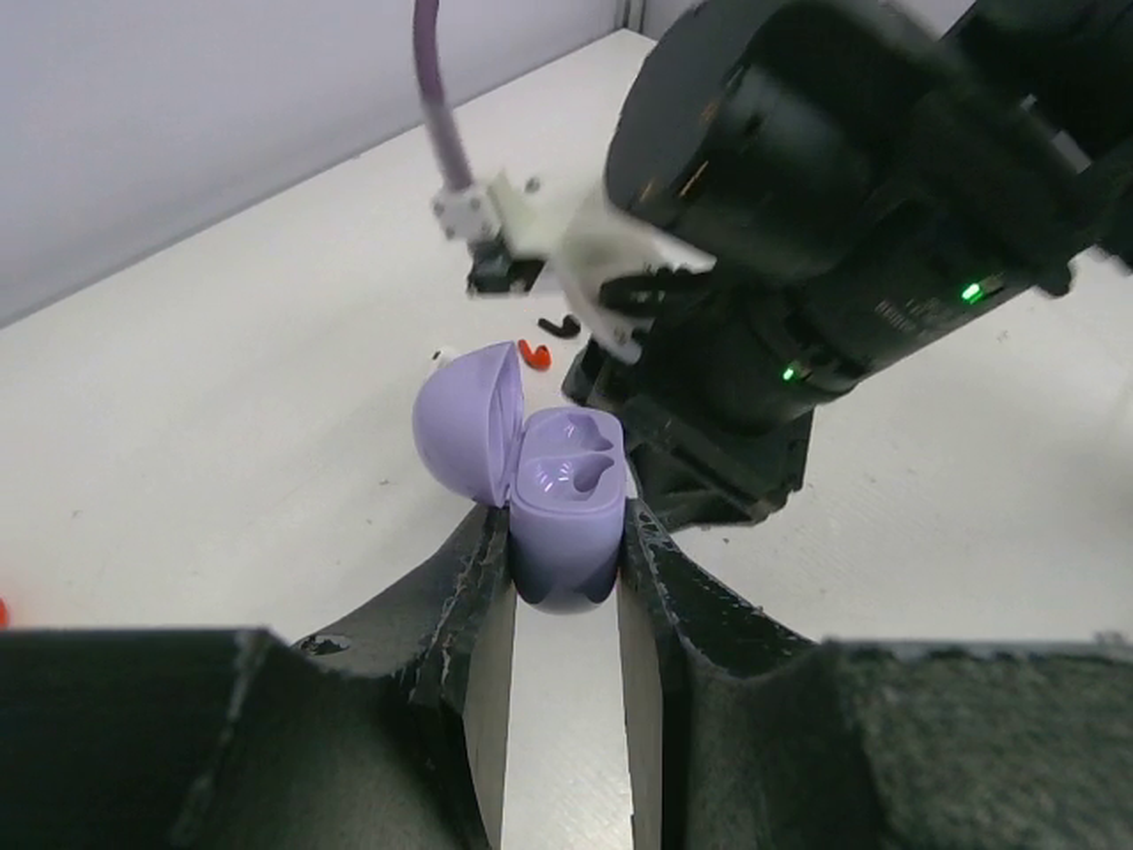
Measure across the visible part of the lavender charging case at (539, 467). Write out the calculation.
Physical size: about 4.7 cm
Opposite edges: (459, 359), (616, 571)
Size in the image = sqrt((616 - 459)^2 + (571 - 359)^2) = 264 px
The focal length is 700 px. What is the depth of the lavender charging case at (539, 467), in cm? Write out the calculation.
Distance = focal length * physical size / size in the image = 700 * 4.7 / 264 = 12.5 cm
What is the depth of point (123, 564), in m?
0.380
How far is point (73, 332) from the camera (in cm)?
47.9
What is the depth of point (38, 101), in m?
0.441
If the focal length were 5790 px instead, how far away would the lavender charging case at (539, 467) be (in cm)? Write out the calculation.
Distance = focal length * physical size / size in the image = 5790 * 4.7 / 264 = 103.1 cm
